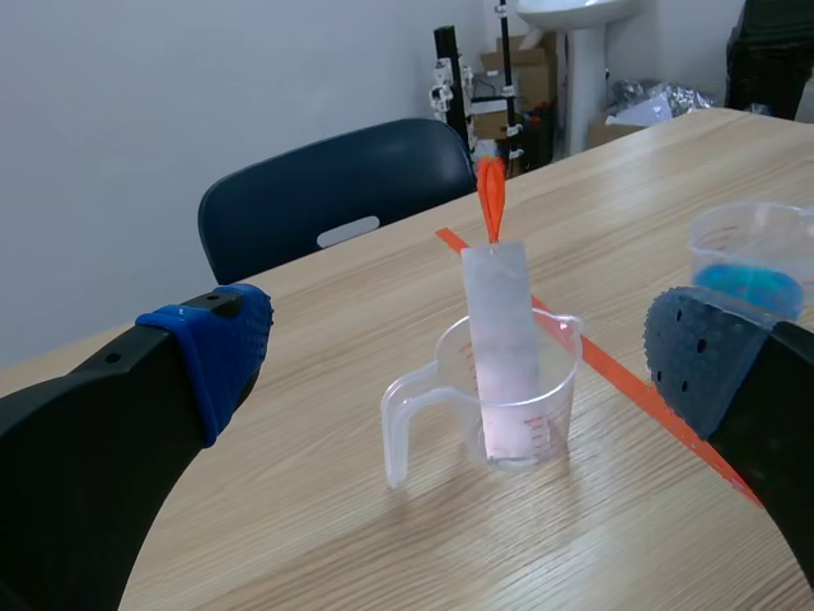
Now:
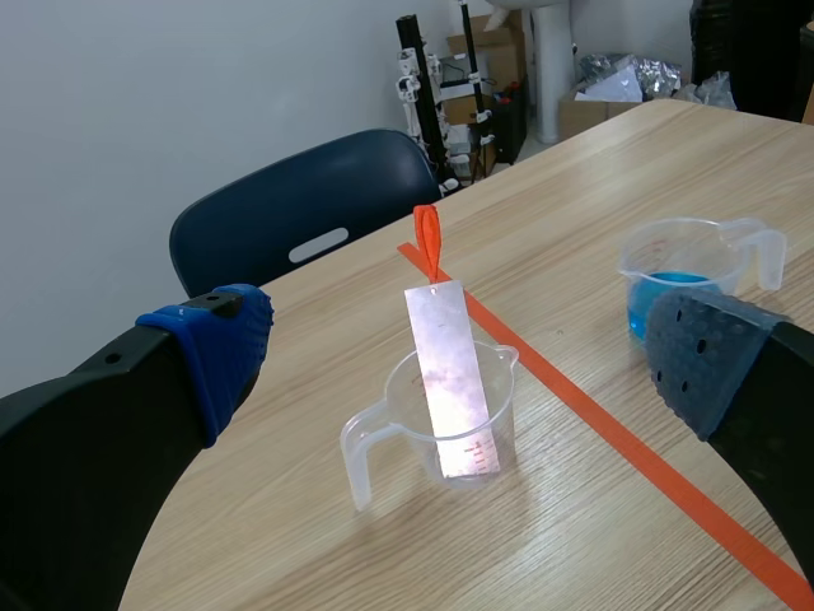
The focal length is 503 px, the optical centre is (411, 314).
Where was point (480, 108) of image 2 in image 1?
[511, 122]
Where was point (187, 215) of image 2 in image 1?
[217, 189]
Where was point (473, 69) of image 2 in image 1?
[508, 82]
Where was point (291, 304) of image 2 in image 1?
[324, 279]
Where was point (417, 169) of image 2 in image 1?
[456, 161]
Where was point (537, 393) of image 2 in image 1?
[590, 380]
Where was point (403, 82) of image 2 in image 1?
[436, 90]
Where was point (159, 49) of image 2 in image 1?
[202, 31]
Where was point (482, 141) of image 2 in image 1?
[511, 156]
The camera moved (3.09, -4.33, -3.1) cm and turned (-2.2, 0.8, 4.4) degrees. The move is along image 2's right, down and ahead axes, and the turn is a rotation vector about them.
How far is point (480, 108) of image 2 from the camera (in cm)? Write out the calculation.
In image 1: (511, 122)
Lens distortion: small
Without the rotation = (511, 122) rotated by (2.2, -0.8, -4.4) degrees = (489, 93)
Parallax in y = 93 - 108 = -15 px
Pixels from centre = 93 - 314 = -221 px
Depth = (focal length * move down - pixels from centre * move ahead) / parallax = (503 * (-4.33) - (-221) * (-3.1)) / (-15) = (-2177.99 - 685.1) / (-15) = -2863.09 / (-15) = 190.9 cm
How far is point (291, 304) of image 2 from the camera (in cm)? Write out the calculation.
In image 1: (324, 279)
Lens distortion: small
Without the rotation = (324, 279) rotated by (2.2, -0.8, -4.4) degrees = (313, 267)
Parallax in y = 267 - 304 = -37 px
Pixels from centre = 267 - 314 = -47 px
Depth = (focal length * move down - pixels from centre * move ahead) / parallax = (503 * (-4.33) - (-47) * (-3.1)) / (-37) = (-2177.99 - 145.7) / (-37) = -2323.69 / (-37) = 62.8 cm
